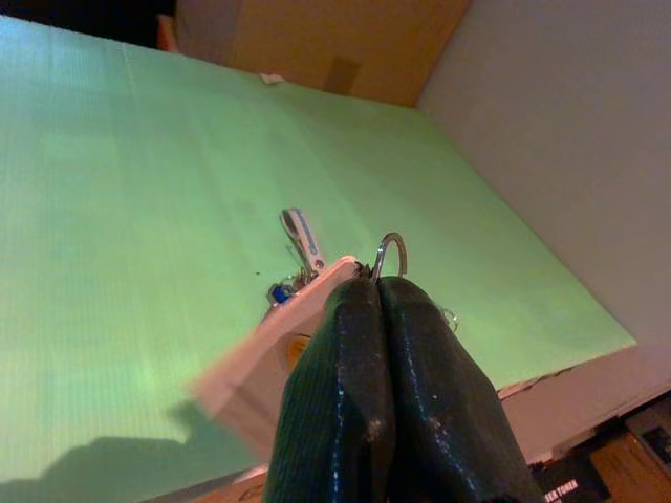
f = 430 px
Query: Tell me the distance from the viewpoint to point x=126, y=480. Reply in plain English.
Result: Approximately 0.187 m.
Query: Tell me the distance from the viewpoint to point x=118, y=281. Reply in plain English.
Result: Approximately 0.262 m.
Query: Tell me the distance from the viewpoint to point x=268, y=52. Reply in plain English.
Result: Approximately 0.542 m.
